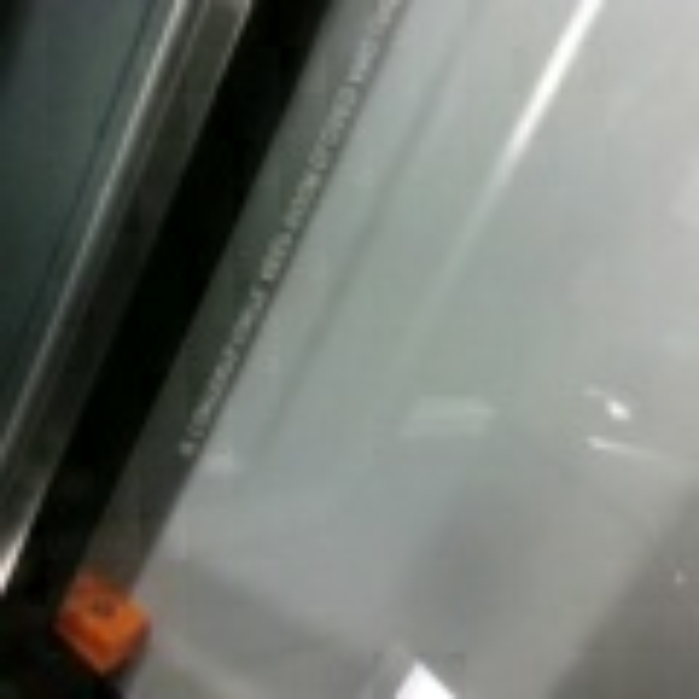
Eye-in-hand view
<question>Taking 50 cm as the threshold, is the point at column 404, row 597 beyond it from the camera? (yes/no)</question>
<answer>no</answer>
<question>distance camera the point at column 445, row 14
Use a full sentence.</question>
<answer>The z-distance from the camera to the point at column 445, row 14 is 20 cm.</answer>
<question>which is deeper the point at column 61, row 532 or the point at column 96, row 107
Use a full sentence.</question>
<answer>Between the point at column 61, row 532 and the point at column 96, row 107, the one lying at greater depth is the point at column 61, row 532.</answer>
<question>Give the depth of the point at column 189, row 643 relative to the camera. Use a full sentence.</question>
<answer>The point at column 189, row 643 has a depth from the camera of 25 cm.</answer>
<question>Quick sanity check: the point at column 433, row 567 more than 41 cm out from the camera? (yes/no)</question>
<answer>no</answer>
<question>Estimate the camera's range to the point at column 235, row 340. Use a full sentence.</question>
<answer>The photo places the point at column 235, row 340 at a depth of 23 cm.</answer>
<question>How far apart are the point at column 445, row 14 and the point at column 404, row 597 in real space, point to point? Use a full sentence.</question>
<answer>The actual distance between the point at column 445, row 14 and the point at column 404, row 597 is close to 14 cm.</answer>
